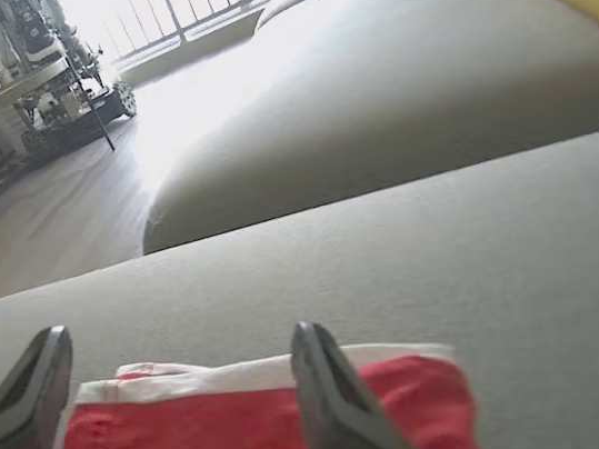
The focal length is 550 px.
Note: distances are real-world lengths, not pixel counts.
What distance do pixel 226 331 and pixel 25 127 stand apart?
2.893 meters

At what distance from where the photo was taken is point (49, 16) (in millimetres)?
2501

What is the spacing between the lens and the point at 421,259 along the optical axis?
32.6cm

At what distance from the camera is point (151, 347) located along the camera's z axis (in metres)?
0.335

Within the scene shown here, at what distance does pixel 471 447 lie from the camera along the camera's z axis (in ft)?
0.589

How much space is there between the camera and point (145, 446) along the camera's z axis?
191mm

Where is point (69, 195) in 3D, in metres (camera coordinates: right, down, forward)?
(-0.868, -0.116, 2.008)

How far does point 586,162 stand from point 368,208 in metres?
0.125

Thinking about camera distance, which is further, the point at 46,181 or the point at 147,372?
the point at 46,181

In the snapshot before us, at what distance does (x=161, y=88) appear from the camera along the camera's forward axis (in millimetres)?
3006

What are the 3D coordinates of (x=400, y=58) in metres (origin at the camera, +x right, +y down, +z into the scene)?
(0.123, -0.208, 0.753)

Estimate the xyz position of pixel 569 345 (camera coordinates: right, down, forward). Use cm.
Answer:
(10.5, 4.8, 24.5)

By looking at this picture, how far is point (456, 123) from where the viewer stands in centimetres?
58.6

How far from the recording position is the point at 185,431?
19.3cm

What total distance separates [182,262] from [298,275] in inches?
4.62

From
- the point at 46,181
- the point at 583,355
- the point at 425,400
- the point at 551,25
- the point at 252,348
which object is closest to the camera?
the point at 425,400

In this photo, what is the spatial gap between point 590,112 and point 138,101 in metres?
2.743

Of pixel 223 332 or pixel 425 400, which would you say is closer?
pixel 425 400

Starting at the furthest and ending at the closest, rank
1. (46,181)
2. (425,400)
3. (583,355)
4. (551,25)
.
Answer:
(46,181) → (551,25) → (583,355) → (425,400)

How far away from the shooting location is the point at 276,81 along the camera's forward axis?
88.9 cm

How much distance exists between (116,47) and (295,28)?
8.684 ft

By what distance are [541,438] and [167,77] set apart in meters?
3.250

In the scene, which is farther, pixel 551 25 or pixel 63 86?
pixel 63 86
